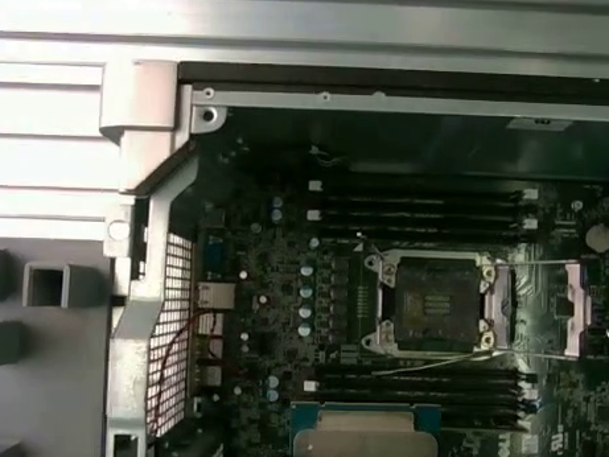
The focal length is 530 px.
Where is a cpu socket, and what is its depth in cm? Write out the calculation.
Pixel: (443, 300)
Opposite edges: (376, 302), (508, 306)
Apparent span = √((508 - 376)² + (306 - 302)²) = 132 px
Real span ≈ 9.3 cm
Depth = focal length × real span / apparent span = 530 × 9.3 / 132 = 37.3 cm
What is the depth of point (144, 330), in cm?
21.9
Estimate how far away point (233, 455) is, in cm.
36.3
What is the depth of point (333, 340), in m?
0.363
